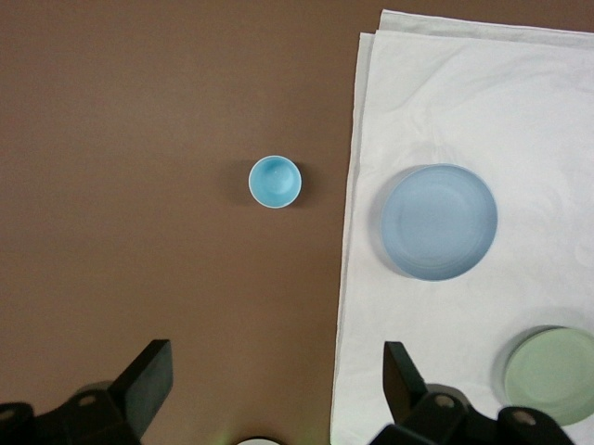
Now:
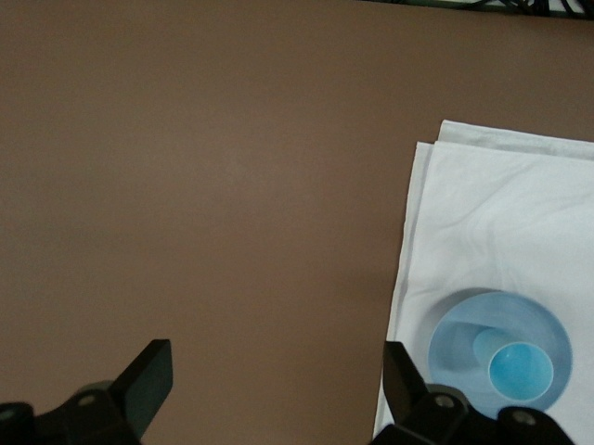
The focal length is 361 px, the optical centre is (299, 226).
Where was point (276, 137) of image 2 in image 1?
[227, 35]
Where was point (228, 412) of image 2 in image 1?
[209, 300]
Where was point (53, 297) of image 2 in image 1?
[23, 213]
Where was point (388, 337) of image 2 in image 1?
[346, 217]
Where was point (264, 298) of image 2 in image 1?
[232, 192]
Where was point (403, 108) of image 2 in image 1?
[345, 0]
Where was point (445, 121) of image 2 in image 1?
[384, 11]
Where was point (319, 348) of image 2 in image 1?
[286, 233]
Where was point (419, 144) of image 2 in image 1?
[361, 34]
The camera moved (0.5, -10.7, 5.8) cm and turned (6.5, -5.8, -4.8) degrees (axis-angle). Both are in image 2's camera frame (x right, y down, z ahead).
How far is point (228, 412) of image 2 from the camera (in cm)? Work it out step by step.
Match in image 1: (209, 300)
Lens distortion: small
Without the rotation = (209, 300) rotated by (-6.5, 5.8, 4.8) degrees = (237, 335)
Disparity in y = 335 - 412 = -77 px
Pixels from centre = 335 - 226 = 109 px
Depth = (focal length * move down - pixels from centre * move ahead) / disparity = (361 * (-10.7) - 109 * 5.8) / (-77) = (-3862.7 - 632.2) / (-77) = -4494.9 / (-77) = 58.4 cm
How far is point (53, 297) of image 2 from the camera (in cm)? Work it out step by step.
Match in image 1: (23, 213)
Lens distortion: small
Without the rotation = (23, 213) rotated by (-6.5, 5.8, 4.8) degrees = (77, 233)
Disparity in y = 233 - 297 = -64 px
Pixels from centre = 233 - 226 = 7 px
Depth = (focal length * move down - pixels from centre * move ahead) / disparity = (361 * (-10.7) - 7 * 5.8) / (-64) = (-3862.7 - 40.6) / (-64) = -3903.3 / (-64) = 61.0 cm
